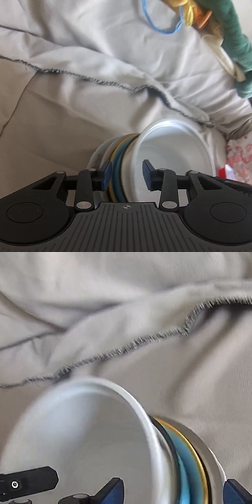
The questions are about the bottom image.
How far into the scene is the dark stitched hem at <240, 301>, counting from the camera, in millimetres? 338mm.
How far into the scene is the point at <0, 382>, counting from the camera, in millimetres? 578mm.
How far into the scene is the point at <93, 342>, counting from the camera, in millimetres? 480mm.
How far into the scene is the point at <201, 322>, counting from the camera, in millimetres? 386mm.
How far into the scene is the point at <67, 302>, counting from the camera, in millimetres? 508mm.
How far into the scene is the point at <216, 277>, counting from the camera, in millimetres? 415mm.
